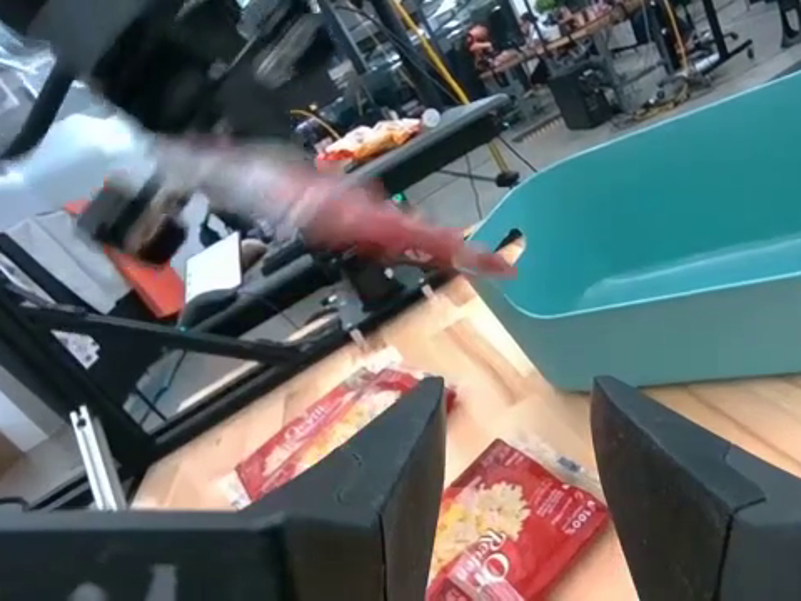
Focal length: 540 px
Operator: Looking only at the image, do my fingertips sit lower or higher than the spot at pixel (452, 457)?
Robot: higher
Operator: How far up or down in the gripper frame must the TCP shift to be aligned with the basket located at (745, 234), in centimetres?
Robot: down by 4.3
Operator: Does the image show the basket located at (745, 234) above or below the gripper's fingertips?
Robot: above
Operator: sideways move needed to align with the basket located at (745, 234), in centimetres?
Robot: right by 20.6
